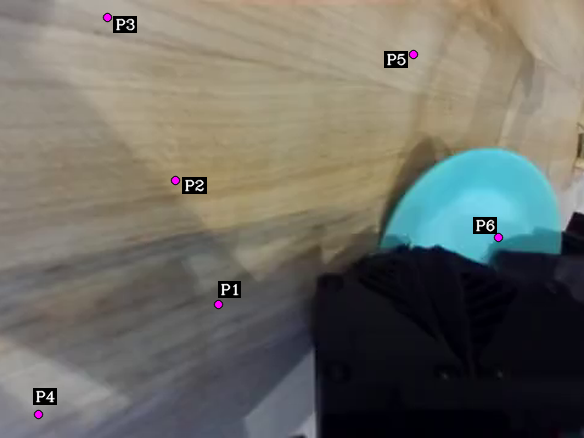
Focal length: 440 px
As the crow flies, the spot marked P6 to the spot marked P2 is 6 inches.
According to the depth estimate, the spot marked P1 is 5 inches from the camera.
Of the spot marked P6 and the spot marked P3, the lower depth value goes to the spot marked P3.
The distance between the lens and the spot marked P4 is 4 inches.
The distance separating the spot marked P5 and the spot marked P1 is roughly 5 inches.
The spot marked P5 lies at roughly 8 inches from the camera.
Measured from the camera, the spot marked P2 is 4 inches away.
